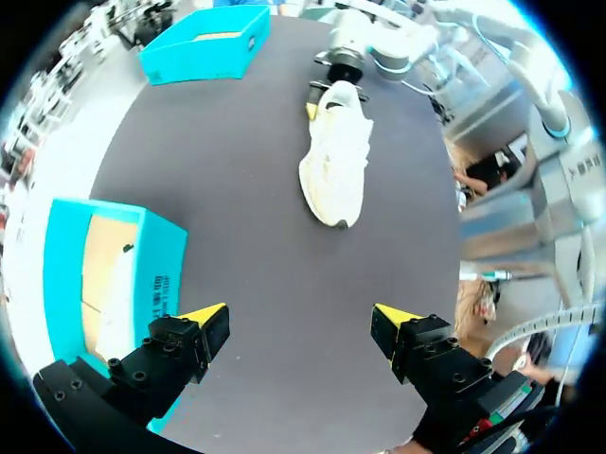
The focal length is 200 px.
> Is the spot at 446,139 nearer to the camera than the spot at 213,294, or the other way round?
the spot at 213,294
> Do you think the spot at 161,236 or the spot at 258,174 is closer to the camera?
the spot at 161,236
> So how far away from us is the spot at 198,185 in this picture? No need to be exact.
13 in
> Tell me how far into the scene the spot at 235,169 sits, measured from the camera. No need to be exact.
14 in
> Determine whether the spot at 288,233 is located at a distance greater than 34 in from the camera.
no
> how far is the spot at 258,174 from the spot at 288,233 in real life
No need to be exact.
5 in
